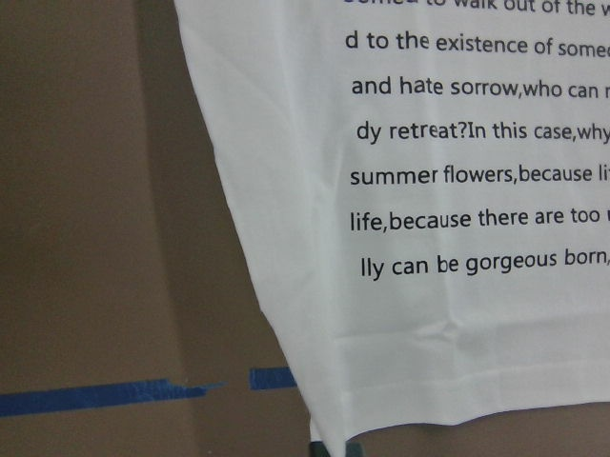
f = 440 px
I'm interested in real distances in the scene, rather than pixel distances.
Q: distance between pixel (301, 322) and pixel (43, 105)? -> About 5.8 in
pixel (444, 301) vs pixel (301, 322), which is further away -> Pixel (444, 301)
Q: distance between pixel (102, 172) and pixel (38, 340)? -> About 3.1 in
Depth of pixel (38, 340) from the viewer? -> About 7.6 in
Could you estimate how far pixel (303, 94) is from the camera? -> About 8.3 in
